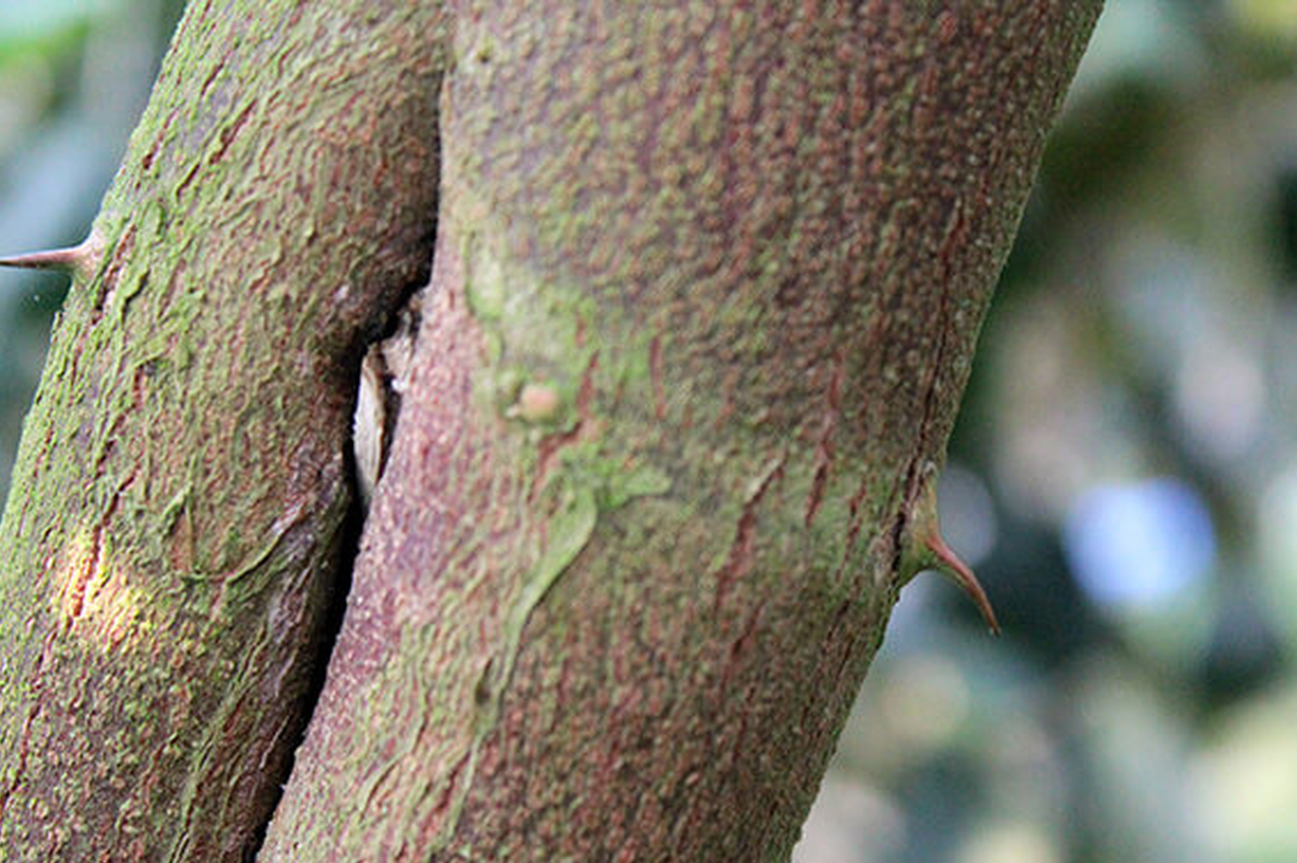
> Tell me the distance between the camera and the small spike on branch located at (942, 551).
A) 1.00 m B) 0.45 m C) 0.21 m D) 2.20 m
C) 0.21 m
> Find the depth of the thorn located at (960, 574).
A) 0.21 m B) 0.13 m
A) 0.21 m
